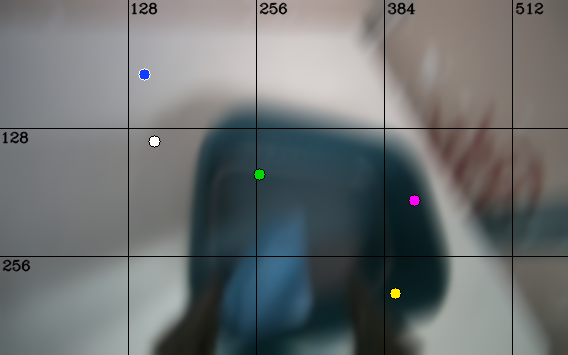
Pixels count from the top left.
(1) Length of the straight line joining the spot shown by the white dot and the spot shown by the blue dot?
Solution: 72 mm
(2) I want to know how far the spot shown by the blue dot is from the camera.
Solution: 205 mm
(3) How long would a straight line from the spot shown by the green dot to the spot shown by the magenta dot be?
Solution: 184 mm
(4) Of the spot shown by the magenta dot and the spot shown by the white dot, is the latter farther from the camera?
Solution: no
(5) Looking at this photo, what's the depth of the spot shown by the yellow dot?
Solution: 209 mm
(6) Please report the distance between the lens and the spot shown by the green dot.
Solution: 217 mm
